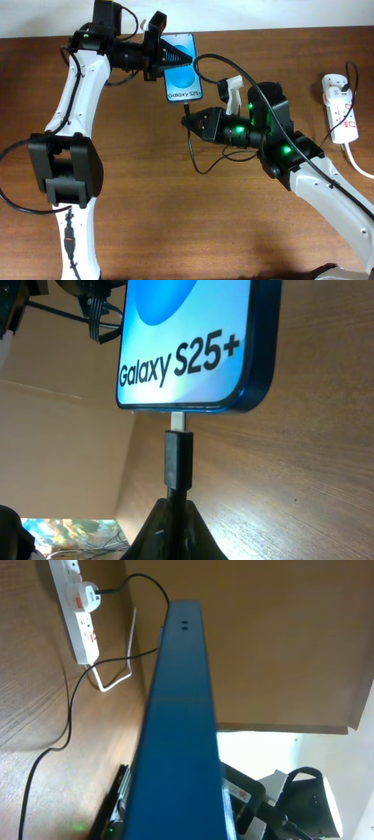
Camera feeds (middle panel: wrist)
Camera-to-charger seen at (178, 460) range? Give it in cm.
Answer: Somewhere near 8.3 cm.
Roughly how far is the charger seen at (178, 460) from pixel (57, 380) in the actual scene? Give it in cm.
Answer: Somewhere around 79.3 cm.
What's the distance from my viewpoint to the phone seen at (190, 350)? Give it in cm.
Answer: 7.3 cm from the camera.
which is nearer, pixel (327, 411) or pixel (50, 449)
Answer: Pixel (327, 411).
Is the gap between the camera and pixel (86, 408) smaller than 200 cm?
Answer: Yes.
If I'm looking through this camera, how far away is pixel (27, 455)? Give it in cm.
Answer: The depth is 76.3 cm.
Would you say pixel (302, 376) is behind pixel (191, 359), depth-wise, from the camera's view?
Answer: Yes.
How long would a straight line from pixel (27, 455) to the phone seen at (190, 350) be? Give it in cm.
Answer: Estimated: 85.9 cm.
